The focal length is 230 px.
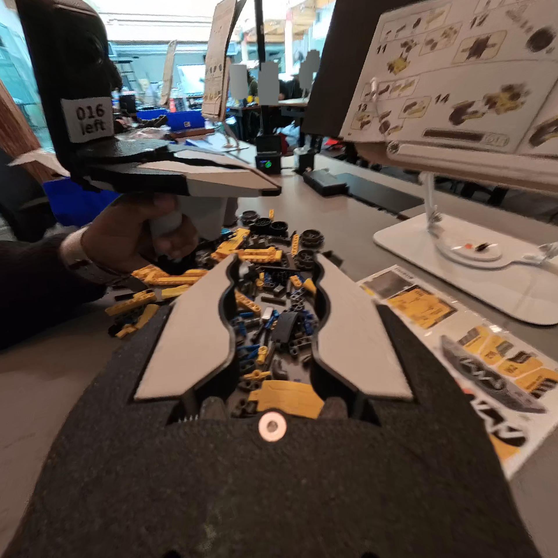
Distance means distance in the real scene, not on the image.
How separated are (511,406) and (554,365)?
0.068m

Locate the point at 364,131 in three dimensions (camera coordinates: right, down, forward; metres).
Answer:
(0.104, -0.180, 0.286)

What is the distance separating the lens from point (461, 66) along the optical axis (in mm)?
210

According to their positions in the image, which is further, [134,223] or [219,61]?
[219,61]

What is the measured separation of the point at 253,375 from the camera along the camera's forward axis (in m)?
0.202

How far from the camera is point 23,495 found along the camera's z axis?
0.511 ft

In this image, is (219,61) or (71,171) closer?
(71,171)

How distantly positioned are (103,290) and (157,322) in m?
0.259

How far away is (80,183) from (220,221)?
12.9cm

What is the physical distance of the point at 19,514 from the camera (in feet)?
0.488

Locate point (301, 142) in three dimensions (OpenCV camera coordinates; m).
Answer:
(0.295, -1.789, 3.063)

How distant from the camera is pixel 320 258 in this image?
0.127m

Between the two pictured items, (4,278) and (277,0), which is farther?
(277,0)

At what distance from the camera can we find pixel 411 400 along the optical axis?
62 mm

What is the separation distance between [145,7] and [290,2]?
9.479ft

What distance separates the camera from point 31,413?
19.7cm

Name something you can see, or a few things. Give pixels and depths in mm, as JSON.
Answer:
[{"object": "sticker sheet", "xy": [423, 304], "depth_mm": 264}]

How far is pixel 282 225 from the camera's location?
1.313ft
